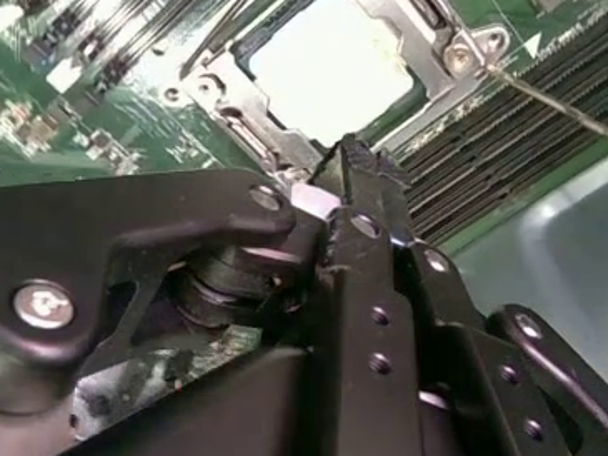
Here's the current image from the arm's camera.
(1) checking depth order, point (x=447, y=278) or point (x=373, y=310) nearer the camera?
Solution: point (x=373, y=310)
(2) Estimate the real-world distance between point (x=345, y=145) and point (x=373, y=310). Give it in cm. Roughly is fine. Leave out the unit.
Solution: 7
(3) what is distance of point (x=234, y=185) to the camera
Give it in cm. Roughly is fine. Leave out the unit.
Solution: 11
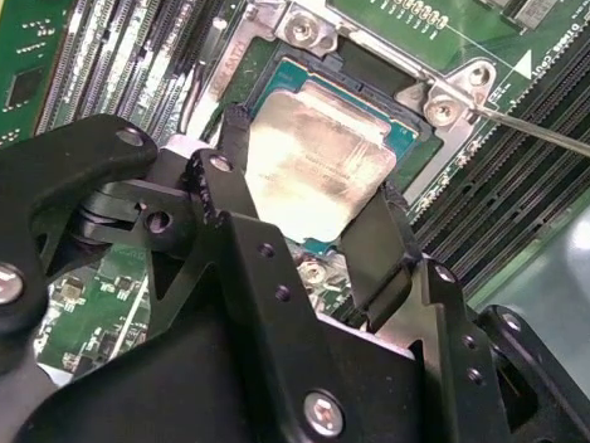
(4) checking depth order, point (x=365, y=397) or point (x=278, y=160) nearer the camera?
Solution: point (x=365, y=397)
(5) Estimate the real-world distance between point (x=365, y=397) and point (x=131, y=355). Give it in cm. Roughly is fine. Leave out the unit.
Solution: 4
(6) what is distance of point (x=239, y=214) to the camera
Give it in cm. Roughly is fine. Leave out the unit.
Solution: 10
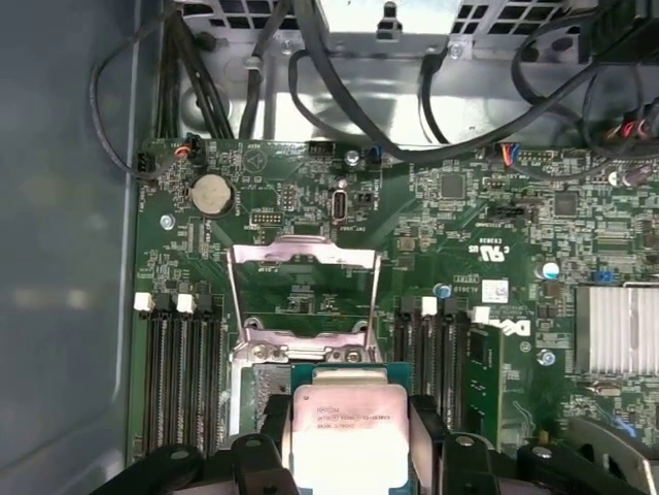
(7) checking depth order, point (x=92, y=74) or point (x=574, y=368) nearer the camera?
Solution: point (x=92, y=74)
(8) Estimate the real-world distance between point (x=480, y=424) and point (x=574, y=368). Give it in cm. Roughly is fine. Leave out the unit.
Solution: 6
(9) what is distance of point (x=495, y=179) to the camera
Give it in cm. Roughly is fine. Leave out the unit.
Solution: 21
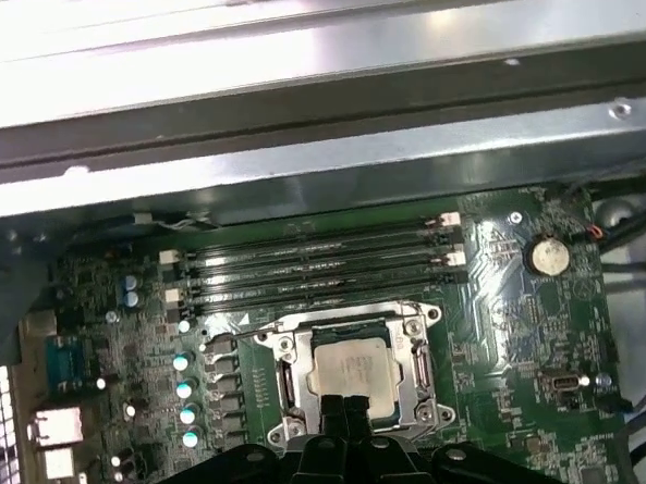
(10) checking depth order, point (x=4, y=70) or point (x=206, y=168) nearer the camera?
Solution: point (x=206, y=168)
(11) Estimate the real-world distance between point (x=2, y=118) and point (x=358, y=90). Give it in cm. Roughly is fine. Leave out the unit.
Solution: 28
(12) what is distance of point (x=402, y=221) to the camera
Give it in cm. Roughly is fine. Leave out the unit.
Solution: 24
